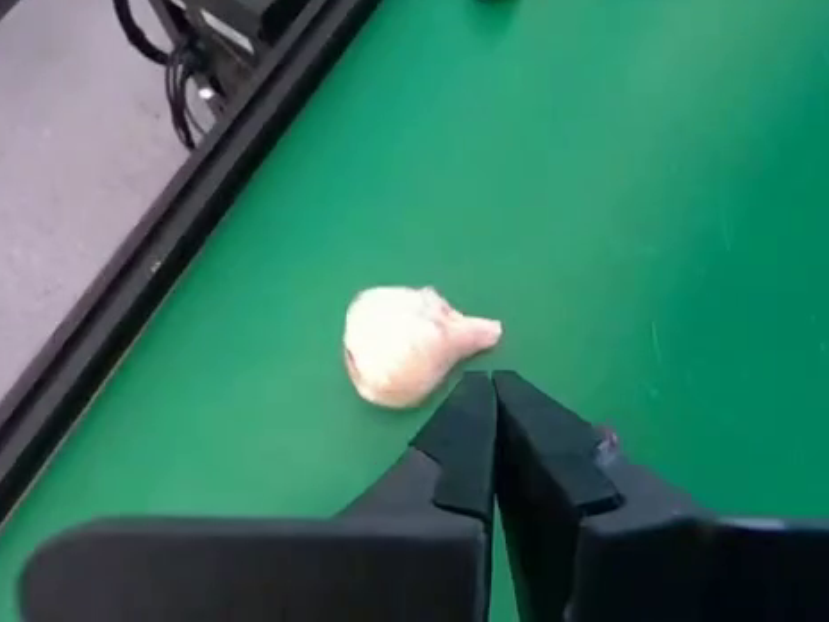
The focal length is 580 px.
I need to move sideways to line up with the whitish garlic bulb at (x=408, y=336), and the move is 0.022m to the left.
Counting only the direction the gripper points, the whitish garlic bulb at (x=408, y=336) is ahead of the jaw tips by 0.100m.
